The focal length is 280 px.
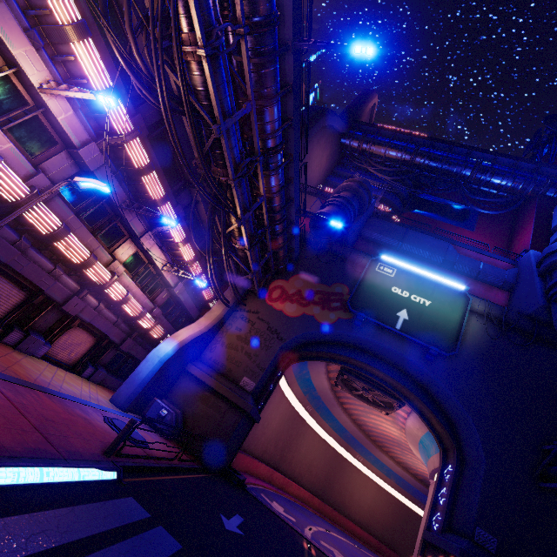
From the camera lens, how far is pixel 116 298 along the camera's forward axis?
14.8 m

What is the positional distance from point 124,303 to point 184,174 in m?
8.09

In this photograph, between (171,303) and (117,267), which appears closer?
(117,267)

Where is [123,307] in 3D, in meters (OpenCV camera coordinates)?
(-8.69, 1.63, 15.57)

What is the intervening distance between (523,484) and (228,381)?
56.5 feet

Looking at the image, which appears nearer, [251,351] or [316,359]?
[251,351]

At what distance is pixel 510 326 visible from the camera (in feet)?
63.4

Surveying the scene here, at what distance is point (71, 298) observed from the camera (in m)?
12.9

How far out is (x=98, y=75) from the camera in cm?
992

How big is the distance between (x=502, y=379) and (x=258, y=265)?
685 inches

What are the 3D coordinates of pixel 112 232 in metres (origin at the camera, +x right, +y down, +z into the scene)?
(-8.49, -2.34, 14.26)

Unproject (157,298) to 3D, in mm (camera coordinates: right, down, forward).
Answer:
(-8108, 1317, 18734)

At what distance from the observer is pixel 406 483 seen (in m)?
44.3

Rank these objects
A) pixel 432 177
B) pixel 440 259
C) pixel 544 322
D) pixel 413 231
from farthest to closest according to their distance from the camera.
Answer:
pixel 432 177
pixel 413 231
pixel 440 259
pixel 544 322

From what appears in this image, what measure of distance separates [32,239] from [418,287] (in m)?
22.8

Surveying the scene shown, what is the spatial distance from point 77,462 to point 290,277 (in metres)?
18.1

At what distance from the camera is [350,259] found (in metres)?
23.6

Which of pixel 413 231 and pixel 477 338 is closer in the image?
pixel 477 338

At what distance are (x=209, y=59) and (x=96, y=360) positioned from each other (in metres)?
16.4

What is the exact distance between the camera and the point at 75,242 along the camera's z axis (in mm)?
11594

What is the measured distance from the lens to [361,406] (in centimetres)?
3266

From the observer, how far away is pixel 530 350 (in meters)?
18.7

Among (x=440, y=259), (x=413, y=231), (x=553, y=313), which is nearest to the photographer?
(x=553, y=313)
